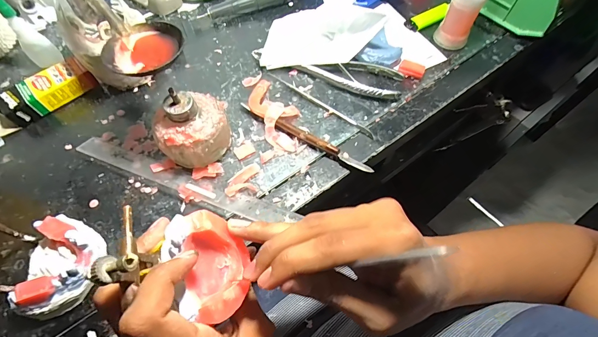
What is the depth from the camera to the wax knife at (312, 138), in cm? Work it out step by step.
Edges: (240, 103), (373, 172)
Actual span across the view ≈ 17.0 cm
Apparent span = sqrt((373 - 240)^2 + (172 - 103)^2) = 150 px
Focal length ≈ 310 px
Depth = focal length * actual span / apparent span = 310 * 17.0 / 150 = 35.1 cm
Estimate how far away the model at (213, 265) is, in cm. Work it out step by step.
Edges: (205, 209), (205, 324)
Actual span across the view ≈ 7.8 cm
Apparent span = 324 - 209 = 115 px
Depth = focal length * actual span / apparent span = 310 * 7.8 / 115 = 21.0 cm
